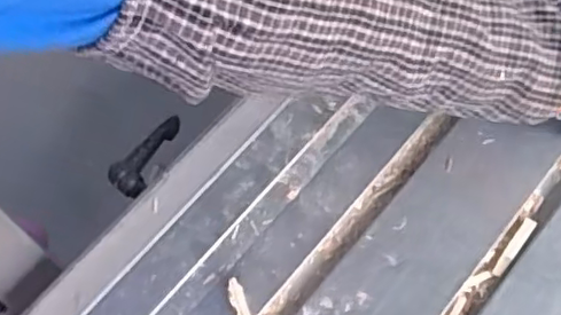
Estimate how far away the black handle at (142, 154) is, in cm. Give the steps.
Endpoints: (110, 183), (181, 122)
Real size ≈ 8.0 cm
Size in the image = sqrt((181 - 110)^2 + (183 - 122)^2) = 94 px
Focal length ≈ 710 px
Distance = focal length * real size / size in the image = 710 * 8.0 / 94 = 60.4 cm
